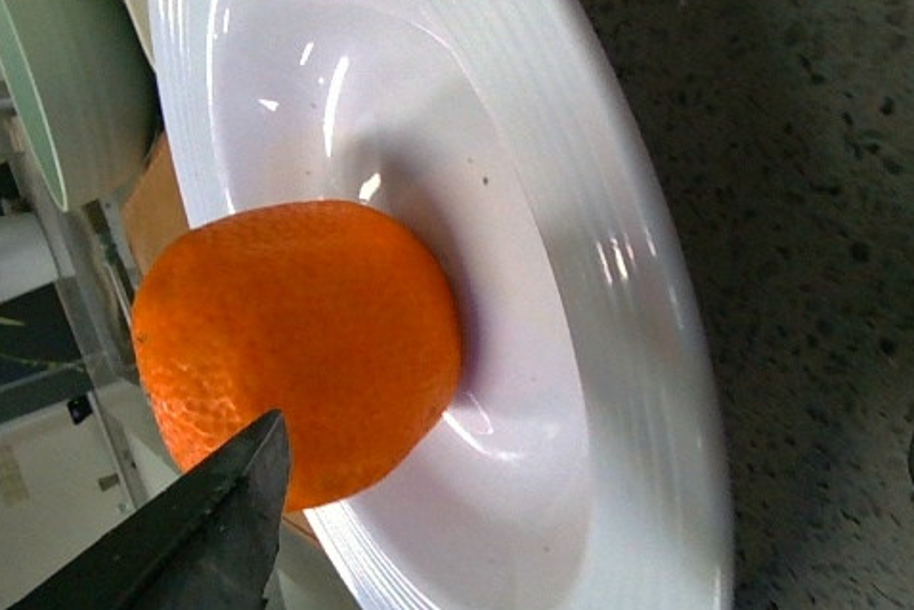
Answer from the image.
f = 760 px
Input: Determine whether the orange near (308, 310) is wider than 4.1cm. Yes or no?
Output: yes
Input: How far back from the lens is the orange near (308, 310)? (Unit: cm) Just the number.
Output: 15.4
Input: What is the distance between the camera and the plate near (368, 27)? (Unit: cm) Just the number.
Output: 16.0
